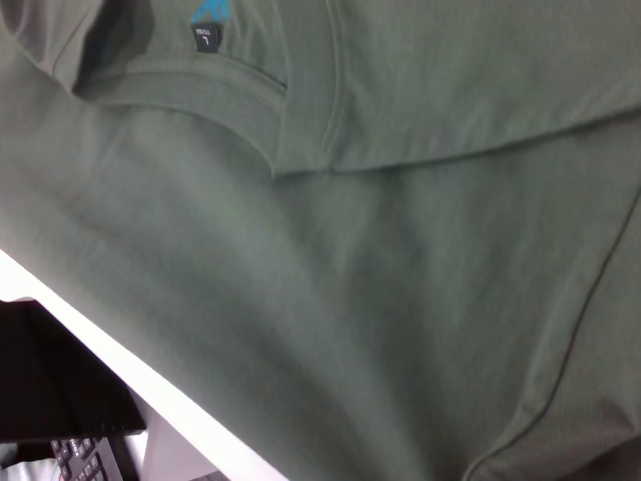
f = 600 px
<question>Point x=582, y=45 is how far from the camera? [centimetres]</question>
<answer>19.1</answer>
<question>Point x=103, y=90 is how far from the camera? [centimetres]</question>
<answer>36.4</answer>
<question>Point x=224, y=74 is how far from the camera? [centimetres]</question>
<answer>29.8</answer>
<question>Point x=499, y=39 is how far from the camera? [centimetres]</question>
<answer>20.8</answer>
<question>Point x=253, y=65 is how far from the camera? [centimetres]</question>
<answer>28.8</answer>
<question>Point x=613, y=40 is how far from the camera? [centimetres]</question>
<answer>18.6</answer>
